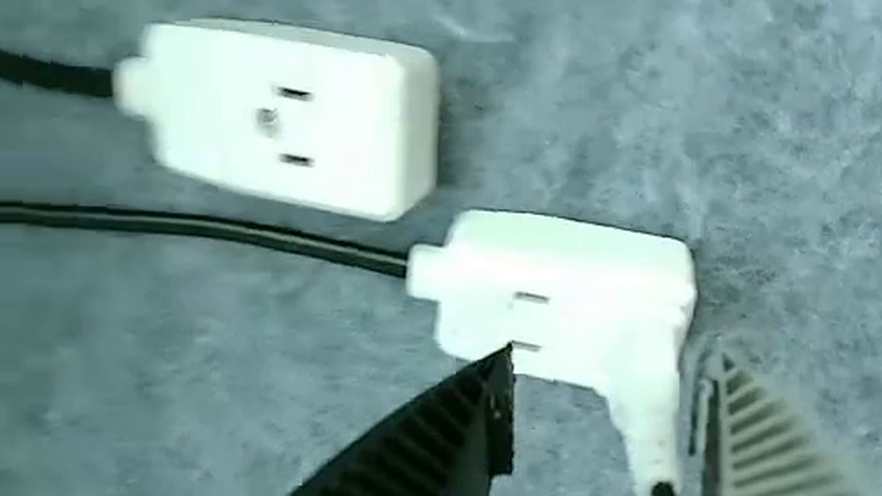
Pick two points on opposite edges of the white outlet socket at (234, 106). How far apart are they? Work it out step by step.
Physical size ≈ 5.6 cm
Edge pixels: (116, 88), (435, 139)
Apparent size = √((435 - 116)² + (139 - 88)²) = 323 px
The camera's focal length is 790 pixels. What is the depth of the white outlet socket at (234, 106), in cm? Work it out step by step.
Depth = focal length × physical size / apparent size = 790 × 5.6 / 323 = 13.7 cm
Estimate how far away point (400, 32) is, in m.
0.150
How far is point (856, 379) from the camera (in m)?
0.179
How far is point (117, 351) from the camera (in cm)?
18.4
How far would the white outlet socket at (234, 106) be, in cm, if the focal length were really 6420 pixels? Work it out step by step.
Depth = focal length × physical size / apparent size = 6420 × 5.6 / 323 = 111.3 cm
